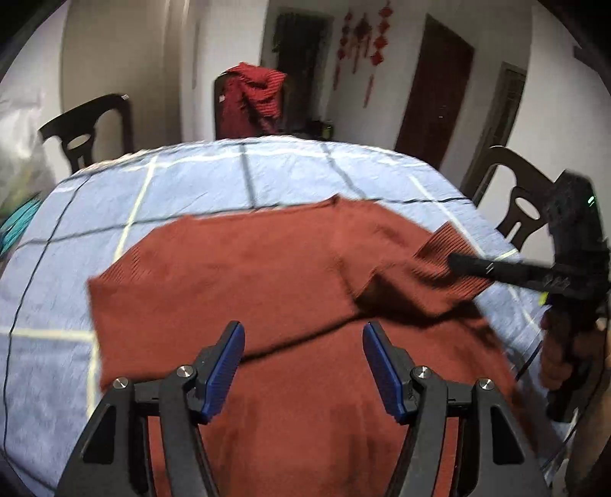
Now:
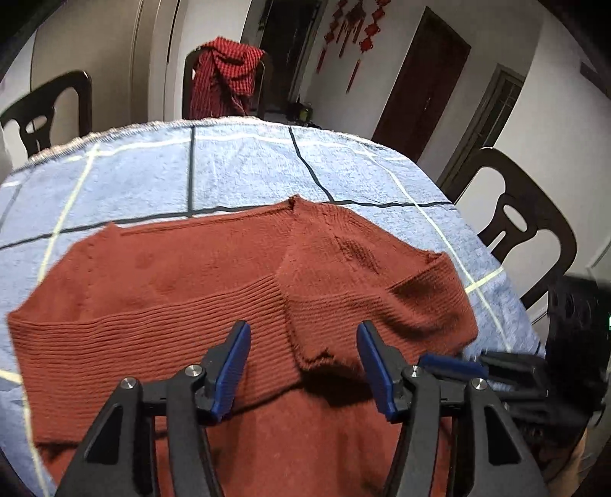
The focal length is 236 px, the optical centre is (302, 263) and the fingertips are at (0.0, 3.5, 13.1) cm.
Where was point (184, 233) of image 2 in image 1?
[253, 221]
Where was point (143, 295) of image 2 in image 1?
[223, 264]
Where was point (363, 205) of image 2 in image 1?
[390, 201]
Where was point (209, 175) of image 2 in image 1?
[264, 181]
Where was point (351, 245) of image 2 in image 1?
[384, 228]
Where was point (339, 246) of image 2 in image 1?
[375, 229]
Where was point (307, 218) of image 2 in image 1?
[347, 210]
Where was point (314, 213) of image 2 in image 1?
[352, 207]
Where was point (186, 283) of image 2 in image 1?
[258, 255]
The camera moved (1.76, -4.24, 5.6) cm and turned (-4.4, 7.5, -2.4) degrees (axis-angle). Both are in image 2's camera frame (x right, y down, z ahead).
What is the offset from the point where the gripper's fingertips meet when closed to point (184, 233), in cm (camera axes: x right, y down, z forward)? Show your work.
Same point in image 1: (253, 221)
Lens distortion: too large to triangulate
Estimated depth ≈ 18.7 cm
Right of the camera ≈ -10.3 cm
Down from the camera ≈ -2.6 cm
From the fingertips = (right, down, depth) - fingertips = (-10.3, -2.6, 18.7) - (0.0, 3.5, 13.1) = (-10.3, -6.1, 5.6) cm
Between the fingers? no
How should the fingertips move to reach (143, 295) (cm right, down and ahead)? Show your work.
Same point in image 1: (223, 264)
Lens distortion: too large to triangulate
Estimated depth ≈ 13.8 cm
Right of the camera ≈ -11.3 cm
Down from the camera ≈ 2.3 cm
From the fingertips = (right, down, depth) - fingertips = (-11.3, 2.3, 13.8) - (0.0, 3.5, 13.1) = (-11.3, -1.2, 0.7) cm
Between the fingers? no
